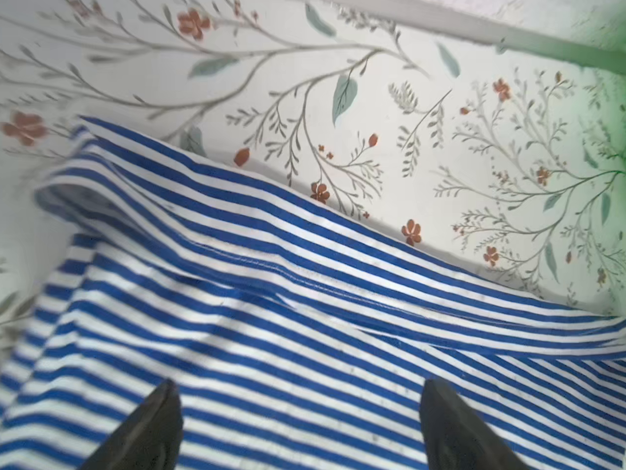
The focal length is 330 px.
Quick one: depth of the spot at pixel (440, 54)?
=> 23.9 cm
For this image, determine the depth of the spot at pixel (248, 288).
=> 17.6 cm
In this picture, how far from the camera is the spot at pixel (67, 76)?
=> 14.7 cm
